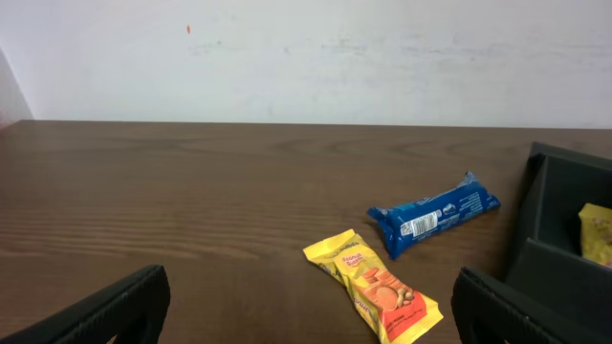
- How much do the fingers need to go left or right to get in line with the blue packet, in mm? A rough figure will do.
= right: 113
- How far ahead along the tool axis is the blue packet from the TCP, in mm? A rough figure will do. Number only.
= 191
